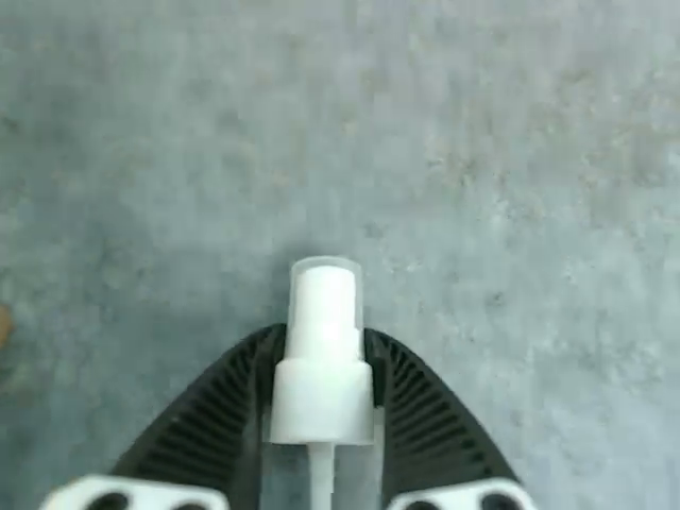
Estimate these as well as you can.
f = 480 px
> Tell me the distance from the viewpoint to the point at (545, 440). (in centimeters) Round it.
Approximately 14 centimeters.
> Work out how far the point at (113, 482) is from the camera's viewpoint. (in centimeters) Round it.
About 7 centimeters from the camera.
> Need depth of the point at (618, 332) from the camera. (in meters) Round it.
Roughly 0.15 meters.
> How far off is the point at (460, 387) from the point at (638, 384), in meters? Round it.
About 0.05 meters apart.
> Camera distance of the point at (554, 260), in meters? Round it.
Looks like 0.15 meters.
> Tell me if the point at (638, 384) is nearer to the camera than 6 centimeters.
Nope.
